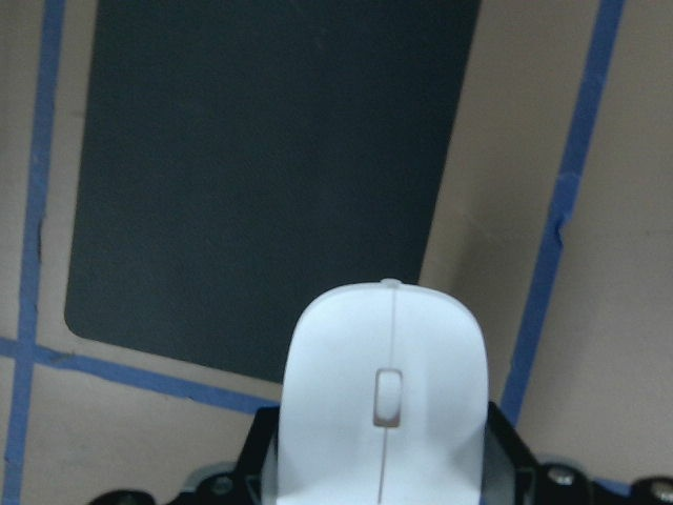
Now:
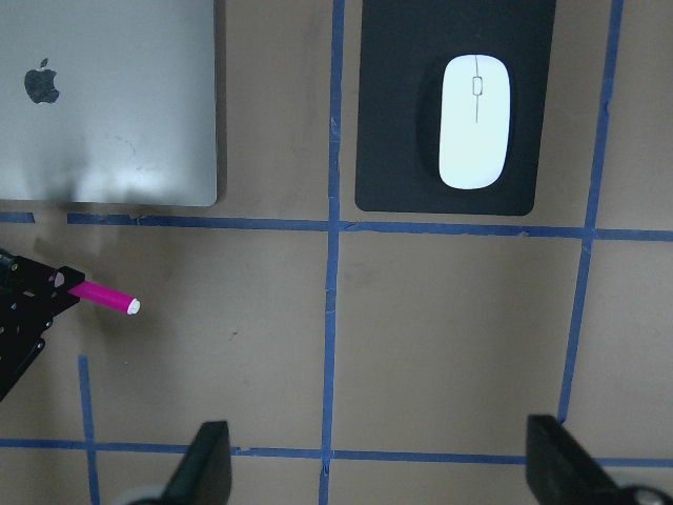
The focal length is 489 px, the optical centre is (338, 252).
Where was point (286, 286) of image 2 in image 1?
out of view
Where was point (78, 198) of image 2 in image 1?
out of view
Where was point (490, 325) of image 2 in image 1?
out of view
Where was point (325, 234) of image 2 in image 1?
[10, 361]
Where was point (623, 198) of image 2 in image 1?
[569, 407]
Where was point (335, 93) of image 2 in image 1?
[48, 111]
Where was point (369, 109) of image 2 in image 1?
[105, 153]
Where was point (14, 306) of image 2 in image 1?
moved
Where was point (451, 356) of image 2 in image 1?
out of view
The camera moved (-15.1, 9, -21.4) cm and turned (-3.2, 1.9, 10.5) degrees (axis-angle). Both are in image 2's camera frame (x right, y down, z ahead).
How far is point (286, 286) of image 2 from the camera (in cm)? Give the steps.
Match in image 1: out of view, so can't triangulate
Depth by eye ≈ 47.2 cm
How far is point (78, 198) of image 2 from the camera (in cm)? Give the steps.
Match in image 1: out of view, so can't triangulate
Depth by eye ≈ 44.7 cm
